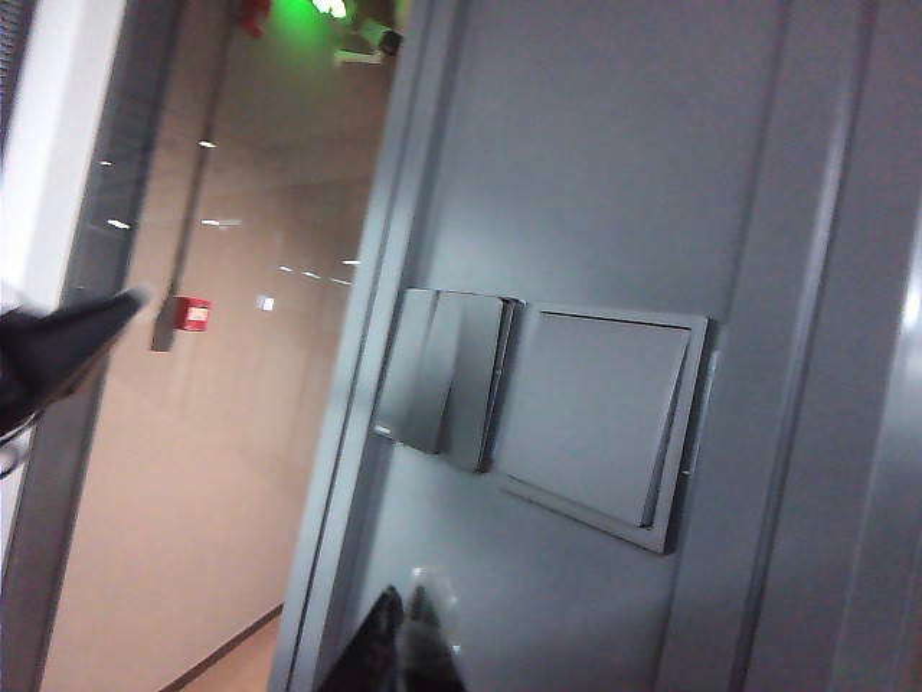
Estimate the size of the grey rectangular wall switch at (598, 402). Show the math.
Physical size ≈ 8.6 cm
Edge pixels: (575, 517), (616, 314)
Apparent size = sqrt((616 - 575)^2 + (517 - 314)^2) = 207 px
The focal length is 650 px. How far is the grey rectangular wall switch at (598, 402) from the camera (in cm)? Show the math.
Distance = focal length * physical size / apparent size = 650 * 8.6 / 207 = 27.0 cm
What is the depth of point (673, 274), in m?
0.266
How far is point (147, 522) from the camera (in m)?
1.716
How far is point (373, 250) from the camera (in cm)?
39.9
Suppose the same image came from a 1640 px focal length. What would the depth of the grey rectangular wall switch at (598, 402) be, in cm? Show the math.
Distance = focal length * physical size / apparent size = 1640 * 8.6 / 207 = 68.1 cm
